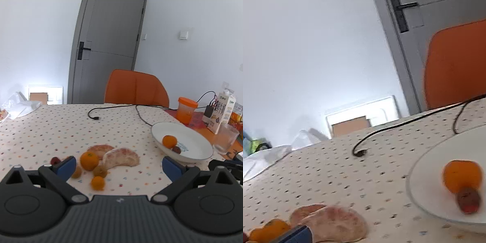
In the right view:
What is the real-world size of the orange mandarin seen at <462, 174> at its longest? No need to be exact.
4 centimeters
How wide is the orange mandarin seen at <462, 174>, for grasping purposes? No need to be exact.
3 centimeters
